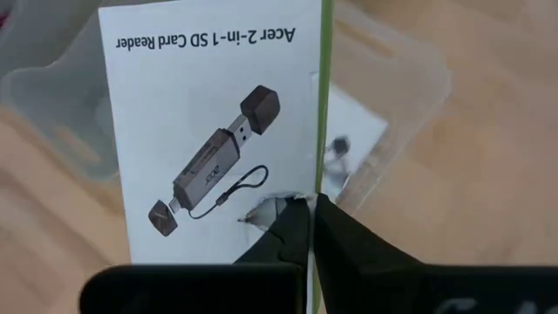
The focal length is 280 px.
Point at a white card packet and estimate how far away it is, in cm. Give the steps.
Position in the image: (210, 131)
Edges: (115, 131), (317, 131)
Size in pixels = 317 - 115 = 202 px
True size ≈ 7.5 cm
Distance = focal length × true size / size in pixels = 280 × 7.5 / 202 = 10.4 cm
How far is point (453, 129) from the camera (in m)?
0.235
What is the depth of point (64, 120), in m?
0.255
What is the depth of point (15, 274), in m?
0.289
